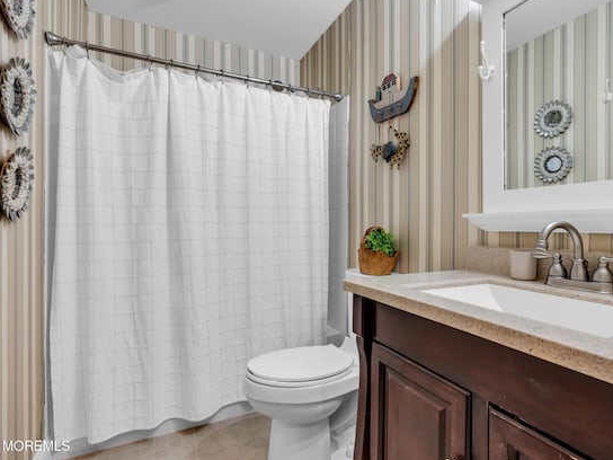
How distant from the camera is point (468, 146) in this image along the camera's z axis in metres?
1.31

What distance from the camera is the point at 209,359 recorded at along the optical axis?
1.92 meters

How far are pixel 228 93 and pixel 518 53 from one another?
4.64 ft

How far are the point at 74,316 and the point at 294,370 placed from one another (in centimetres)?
106

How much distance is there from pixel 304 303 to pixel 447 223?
1.05 metres

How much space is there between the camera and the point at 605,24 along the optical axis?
92cm

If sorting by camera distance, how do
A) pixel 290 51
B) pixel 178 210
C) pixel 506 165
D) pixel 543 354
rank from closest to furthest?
pixel 543 354 < pixel 506 165 < pixel 178 210 < pixel 290 51

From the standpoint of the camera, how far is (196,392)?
1.88 meters

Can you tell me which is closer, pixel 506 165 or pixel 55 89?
pixel 506 165

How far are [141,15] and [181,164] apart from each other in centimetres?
114

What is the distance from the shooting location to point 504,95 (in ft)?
3.80

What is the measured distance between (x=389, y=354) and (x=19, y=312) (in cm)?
132

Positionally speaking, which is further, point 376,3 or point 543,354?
point 376,3

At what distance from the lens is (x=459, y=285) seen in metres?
1.01

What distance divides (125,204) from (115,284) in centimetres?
39

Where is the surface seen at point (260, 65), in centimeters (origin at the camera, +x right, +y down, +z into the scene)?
(-34, -124, 267)

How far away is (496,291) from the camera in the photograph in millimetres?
1012

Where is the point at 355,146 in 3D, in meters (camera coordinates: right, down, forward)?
(0.29, -0.49, 2.06)

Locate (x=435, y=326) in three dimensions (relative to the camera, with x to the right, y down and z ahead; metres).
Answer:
(0.28, 0.21, 0.75)

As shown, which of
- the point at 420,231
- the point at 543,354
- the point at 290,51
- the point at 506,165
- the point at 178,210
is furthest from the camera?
the point at 290,51

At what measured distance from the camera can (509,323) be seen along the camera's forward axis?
0.57 m

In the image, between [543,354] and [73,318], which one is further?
[73,318]

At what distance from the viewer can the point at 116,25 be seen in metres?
2.30
